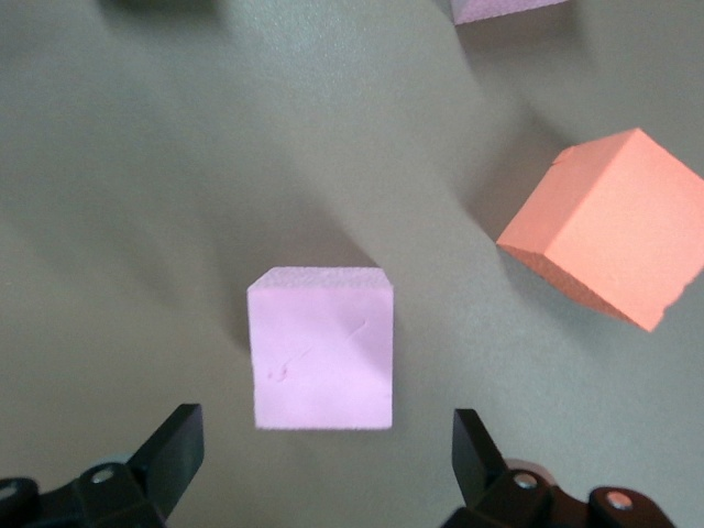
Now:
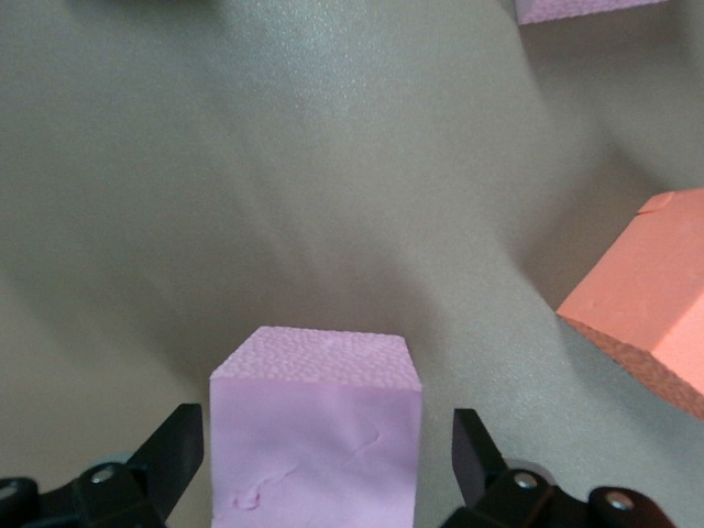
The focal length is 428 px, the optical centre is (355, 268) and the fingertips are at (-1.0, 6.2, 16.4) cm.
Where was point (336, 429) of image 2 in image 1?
[335, 321]
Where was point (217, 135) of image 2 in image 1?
[231, 122]
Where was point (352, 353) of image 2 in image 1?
[343, 276]
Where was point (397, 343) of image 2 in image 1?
[377, 271]
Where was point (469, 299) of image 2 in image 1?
[430, 237]
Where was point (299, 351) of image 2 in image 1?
[305, 276]
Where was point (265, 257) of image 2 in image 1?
[273, 214]
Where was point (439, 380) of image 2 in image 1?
[411, 300]
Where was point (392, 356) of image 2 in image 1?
[372, 276]
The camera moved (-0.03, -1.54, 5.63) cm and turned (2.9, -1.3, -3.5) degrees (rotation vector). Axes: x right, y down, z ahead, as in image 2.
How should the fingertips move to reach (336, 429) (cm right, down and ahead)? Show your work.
Match in image 1: (335, 321)
Lens distortion: small
Corrected for the turn = (335, 321) rotated by (-2.9, 1.3, 3.5) degrees = (341, 342)
Parallax in y = 342 - 429 = -87 px
Pixels from centre = 342 - 268 = 74 px
Depth = (focal length × move down - pixels from centre × move ahead) / parallax = (428 × (-1.54) - 74 × 5.63) / (-87) = (-659.12 - 416.62) / (-87) = -1075.74 / (-87) = 12.4 cm
Right of the camera = (x - centre x) × depth / focal length = (336 - 355) × 12.4 / 428 = -0.6 cm
Down from the camera = (y - centre y) × depth / focal length = (429 - 268) × 12.4 / 428 = 4.7 cm
Offset = (right, down, depth) - fingertips = (-0.6, 4.7, 12.4) - (-1.0, 6.2, 16.4) = (0.4, -1.5, -4.0) cm
Between the fingers? no
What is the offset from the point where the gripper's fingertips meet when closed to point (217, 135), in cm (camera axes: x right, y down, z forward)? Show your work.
Match in image 1: (231, 122)
Lens distortion: small
Corrected for the turn = (231, 122) rotated by (-2.9, 1.3, 3.5) degrees = (252, 140)
Parallax in x = 252 - 217 = 35 px
Pixels from centre = 252 - 355 = -103 px
Depth = (focal length × move right - pixels from centre × move ahead) / parallax = (428 × (-0.03) - (-103) × 5.63) / 35 = (-12.84 - (-579.89)) / 35 = 567.05 / 35 = 16.2 cm
Right of the camera = (x - centre x) × depth / focal length = (217 - 355) × 16.2 / 428 = -5.2 cm
Down from the camera = (y - centre y) × depth / focal length = (135 - 268) × 16.2 / 428 = -5.0 cm
Offset = (right, down, depth) - fingertips = (-5.2, -5.0, 16.2) - (-1.0, 6.2, 16.4) = (-4.2, -11.2, -0.2) cm
Between the fingers? no
